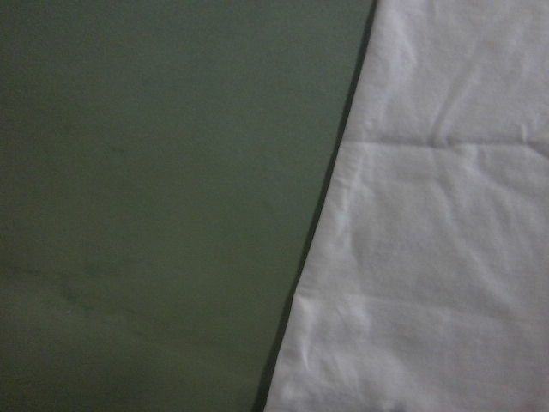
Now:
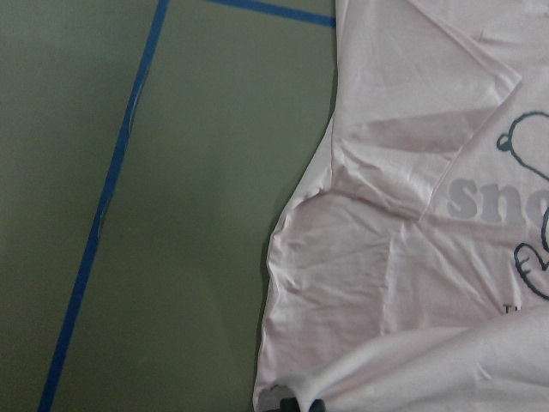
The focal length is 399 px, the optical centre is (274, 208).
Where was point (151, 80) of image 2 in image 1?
out of view
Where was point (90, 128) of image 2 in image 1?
out of view
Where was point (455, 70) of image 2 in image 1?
out of view
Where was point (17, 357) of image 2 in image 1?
out of view
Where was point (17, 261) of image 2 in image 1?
out of view
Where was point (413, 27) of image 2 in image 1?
out of view
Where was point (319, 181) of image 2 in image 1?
out of view
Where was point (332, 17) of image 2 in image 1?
out of view
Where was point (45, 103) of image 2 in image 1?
out of view
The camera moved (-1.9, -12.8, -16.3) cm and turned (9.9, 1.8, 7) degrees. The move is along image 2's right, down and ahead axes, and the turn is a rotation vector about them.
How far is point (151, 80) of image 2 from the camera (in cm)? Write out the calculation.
Match in image 1: out of view, so can't triangulate
Depth ≈ 35.6 cm
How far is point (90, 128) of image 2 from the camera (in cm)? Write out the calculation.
Match in image 1: out of view, so can't triangulate
Depth ≈ 34.9 cm
